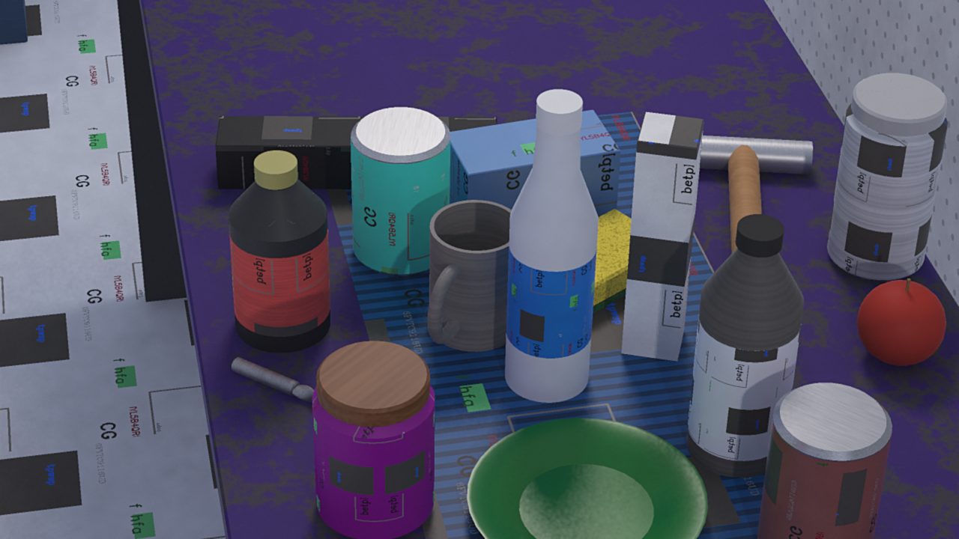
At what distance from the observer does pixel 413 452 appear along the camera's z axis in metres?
1.348

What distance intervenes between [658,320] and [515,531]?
22.1cm

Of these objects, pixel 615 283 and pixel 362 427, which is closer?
pixel 362 427

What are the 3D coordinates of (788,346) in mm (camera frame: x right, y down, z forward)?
(201, 50, 1389)

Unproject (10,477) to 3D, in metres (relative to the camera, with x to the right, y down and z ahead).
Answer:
(-0.542, 0.241, 2.469)

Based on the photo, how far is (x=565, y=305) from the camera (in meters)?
1.455

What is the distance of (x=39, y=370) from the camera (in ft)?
8.621

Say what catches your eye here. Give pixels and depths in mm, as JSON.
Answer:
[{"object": "jar", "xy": [374, 440], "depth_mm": 1330}, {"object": "can", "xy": [398, 187], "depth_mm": 1568}]

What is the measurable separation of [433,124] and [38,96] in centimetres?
167.0

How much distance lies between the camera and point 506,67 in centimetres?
187.3

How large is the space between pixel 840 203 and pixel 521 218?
0.302 metres

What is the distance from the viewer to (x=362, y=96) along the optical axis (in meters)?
1.829

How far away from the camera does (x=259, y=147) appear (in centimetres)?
168.8

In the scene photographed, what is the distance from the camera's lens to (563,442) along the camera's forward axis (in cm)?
145.3

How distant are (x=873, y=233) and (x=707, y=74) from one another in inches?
12.70

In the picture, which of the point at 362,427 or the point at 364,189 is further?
the point at 364,189

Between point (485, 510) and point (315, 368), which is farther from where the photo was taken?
point (315, 368)

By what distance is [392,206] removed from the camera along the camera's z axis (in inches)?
62.16
